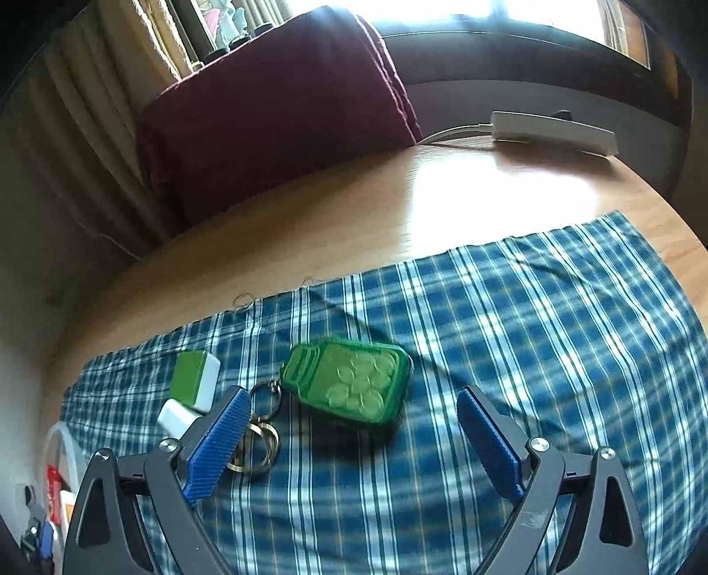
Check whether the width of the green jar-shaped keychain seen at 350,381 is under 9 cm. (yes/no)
yes
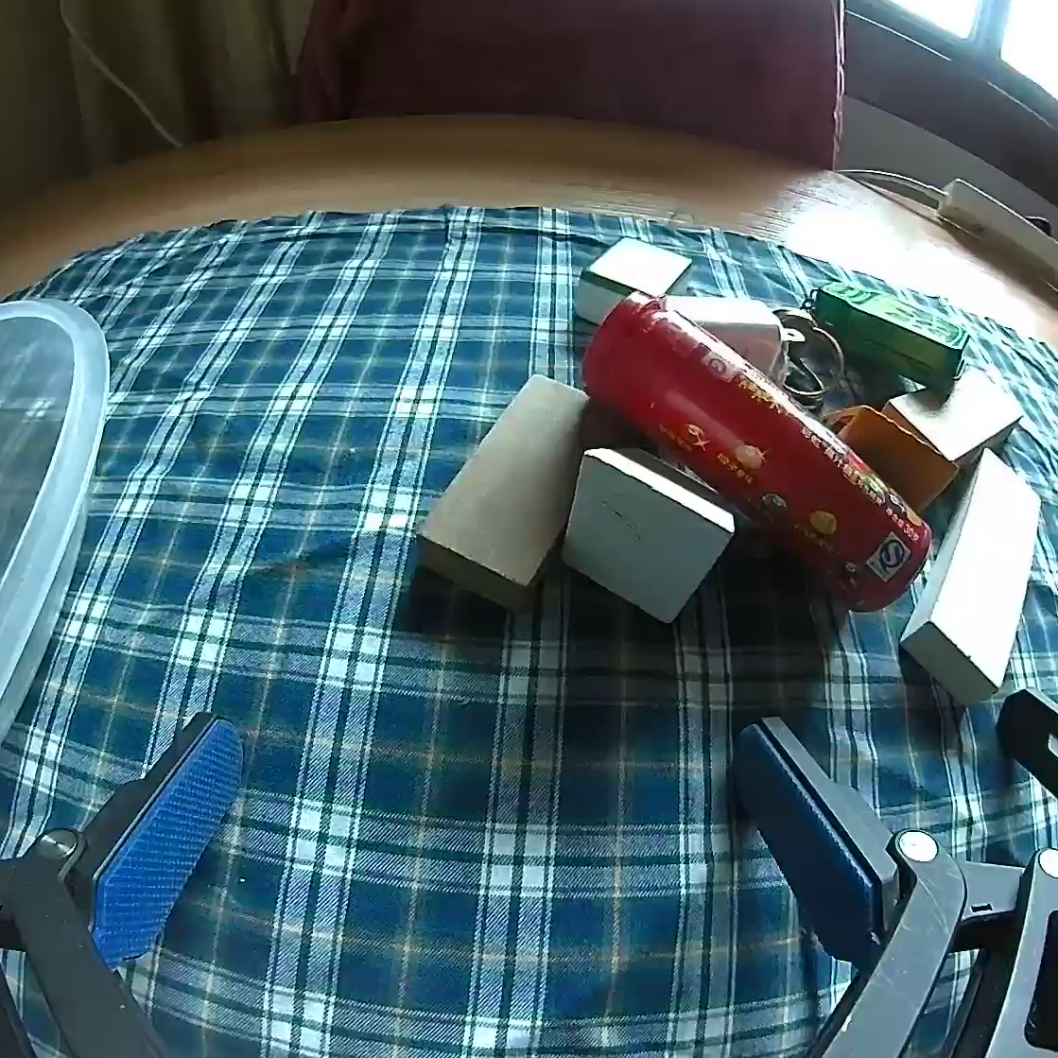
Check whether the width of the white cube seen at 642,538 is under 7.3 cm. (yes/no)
yes
